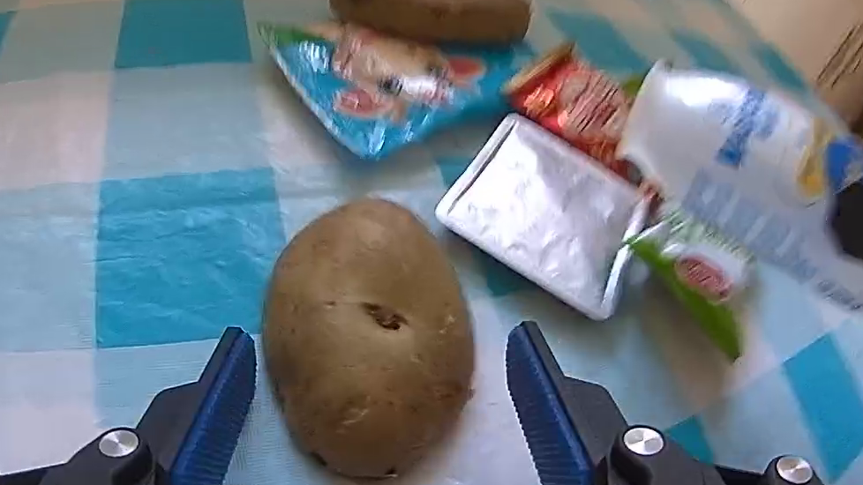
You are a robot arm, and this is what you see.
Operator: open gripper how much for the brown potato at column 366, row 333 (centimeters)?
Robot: My estimate is 5.0 centimeters.
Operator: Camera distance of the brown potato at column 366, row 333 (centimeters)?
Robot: 11.7 centimeters, roughly.
